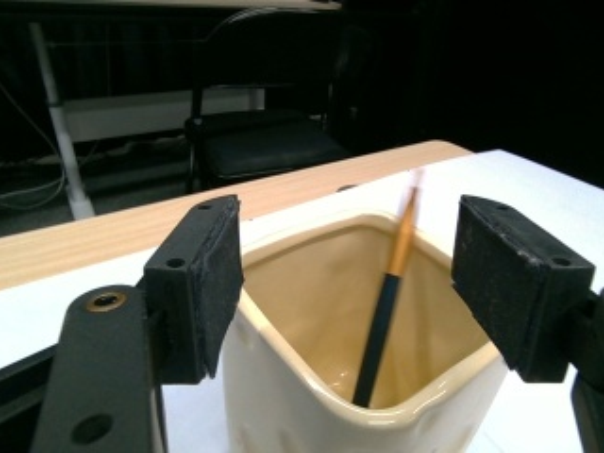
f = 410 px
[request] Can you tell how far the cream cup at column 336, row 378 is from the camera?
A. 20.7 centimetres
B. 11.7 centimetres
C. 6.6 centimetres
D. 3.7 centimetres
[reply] A
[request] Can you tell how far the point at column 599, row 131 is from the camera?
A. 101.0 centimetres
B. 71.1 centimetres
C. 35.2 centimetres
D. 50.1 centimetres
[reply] A
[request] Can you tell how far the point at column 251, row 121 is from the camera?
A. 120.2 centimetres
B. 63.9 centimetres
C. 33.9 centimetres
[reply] A
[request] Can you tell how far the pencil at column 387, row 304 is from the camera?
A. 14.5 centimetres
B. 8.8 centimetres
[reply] A
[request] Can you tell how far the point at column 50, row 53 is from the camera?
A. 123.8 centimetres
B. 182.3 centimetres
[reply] A
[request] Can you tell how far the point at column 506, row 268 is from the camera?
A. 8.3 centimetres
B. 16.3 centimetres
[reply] A
